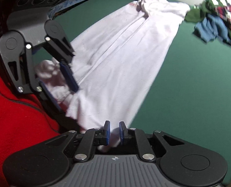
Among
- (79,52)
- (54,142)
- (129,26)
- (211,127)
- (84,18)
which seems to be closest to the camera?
(54,142)

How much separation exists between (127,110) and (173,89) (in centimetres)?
9.8

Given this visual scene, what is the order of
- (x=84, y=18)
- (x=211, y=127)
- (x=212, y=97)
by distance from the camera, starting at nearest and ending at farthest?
(x=211, y=127), (x=212, y=97), (x=84, y=18)

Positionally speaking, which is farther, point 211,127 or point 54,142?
point 211,127

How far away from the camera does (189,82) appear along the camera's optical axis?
0.201m

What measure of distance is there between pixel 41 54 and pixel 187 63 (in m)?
0.402

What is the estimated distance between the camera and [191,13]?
32.1cm

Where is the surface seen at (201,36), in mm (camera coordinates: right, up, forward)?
(277, 188, 259)

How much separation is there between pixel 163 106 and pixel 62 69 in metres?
0.178

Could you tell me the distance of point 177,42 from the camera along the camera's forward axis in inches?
10.10

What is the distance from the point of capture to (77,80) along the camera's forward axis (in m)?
0.212

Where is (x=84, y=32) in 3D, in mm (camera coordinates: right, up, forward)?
(-90, 181, 294)

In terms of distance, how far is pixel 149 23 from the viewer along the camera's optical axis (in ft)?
0.958

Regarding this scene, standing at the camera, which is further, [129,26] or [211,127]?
[129,26]

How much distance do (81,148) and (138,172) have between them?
38 millimetres

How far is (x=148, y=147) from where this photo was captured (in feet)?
0.213

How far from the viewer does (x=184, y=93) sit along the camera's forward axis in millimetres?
192

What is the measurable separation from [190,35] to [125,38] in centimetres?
22.3

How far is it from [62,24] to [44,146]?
18.03 inches

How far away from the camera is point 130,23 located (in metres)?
0.298

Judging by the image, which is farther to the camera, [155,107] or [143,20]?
[143,20]

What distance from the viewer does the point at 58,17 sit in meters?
0.410

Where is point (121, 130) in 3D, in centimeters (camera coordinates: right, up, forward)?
(0.7, -3.7, 11.0)
